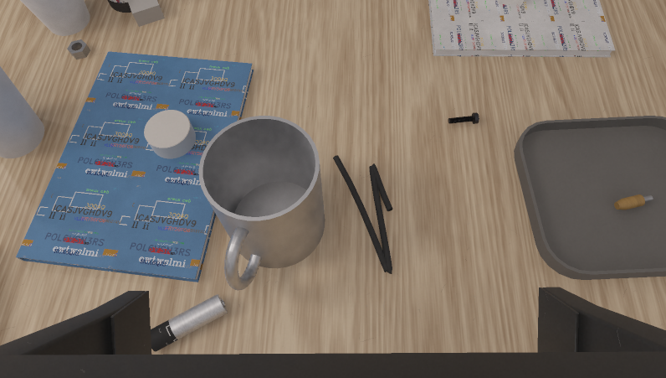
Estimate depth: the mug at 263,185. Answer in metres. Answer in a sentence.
The z-distance from the camera to the mug at 263,185 is 0.462 m.
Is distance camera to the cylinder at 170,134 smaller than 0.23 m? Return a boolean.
false
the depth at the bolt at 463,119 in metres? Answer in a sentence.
Looking through the camera, the bolt at 463,119 is about 0.488 m away.
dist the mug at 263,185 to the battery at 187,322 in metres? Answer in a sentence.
From the mug at 263,185 to the battery at 187,322 it is 0.144 m.
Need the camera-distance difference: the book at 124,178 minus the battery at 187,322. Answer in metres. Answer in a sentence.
From the camera, the book at 124,178 is more distant than the battery at 187,322 by 0.071 m.
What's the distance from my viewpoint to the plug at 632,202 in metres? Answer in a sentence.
The z-distance from the camera to the plug at 632,202 is 0.435 m.
